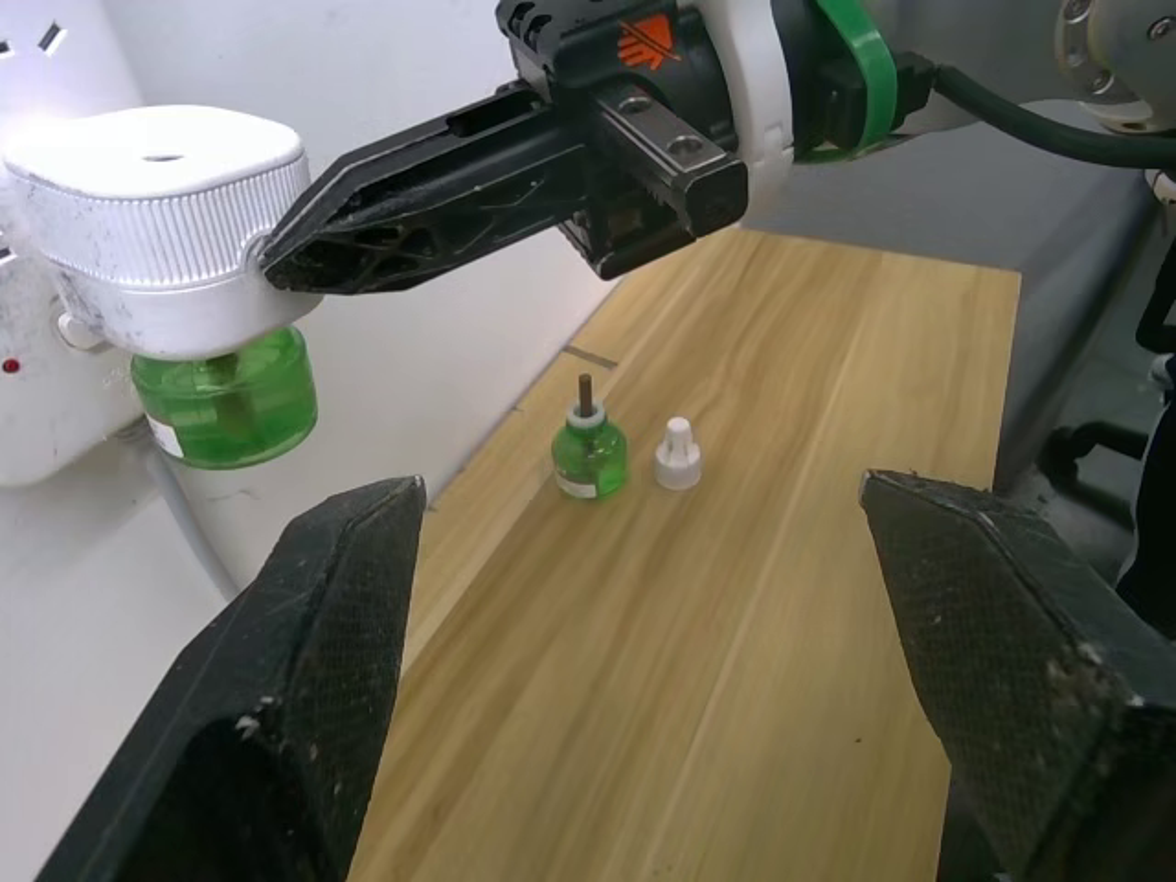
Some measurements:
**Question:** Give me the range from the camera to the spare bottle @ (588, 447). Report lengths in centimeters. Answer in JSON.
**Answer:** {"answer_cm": 40.1}

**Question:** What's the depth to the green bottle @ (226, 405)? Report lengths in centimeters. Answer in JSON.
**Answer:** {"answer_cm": 18.2}

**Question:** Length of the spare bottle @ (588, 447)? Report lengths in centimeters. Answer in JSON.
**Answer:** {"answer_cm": 7.1}

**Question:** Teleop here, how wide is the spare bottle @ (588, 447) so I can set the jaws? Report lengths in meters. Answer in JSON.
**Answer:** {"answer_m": 0.038}

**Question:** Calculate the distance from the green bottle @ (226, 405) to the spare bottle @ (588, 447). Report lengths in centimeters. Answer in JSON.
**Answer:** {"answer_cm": 23.8}

